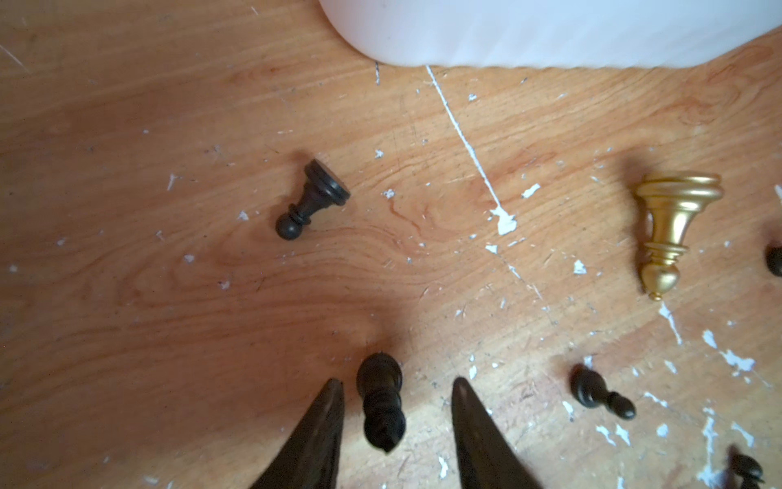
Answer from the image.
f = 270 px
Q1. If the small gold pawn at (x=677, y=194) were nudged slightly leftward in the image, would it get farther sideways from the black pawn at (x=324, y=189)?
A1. no

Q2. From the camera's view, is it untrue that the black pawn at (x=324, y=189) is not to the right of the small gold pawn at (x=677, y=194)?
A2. no

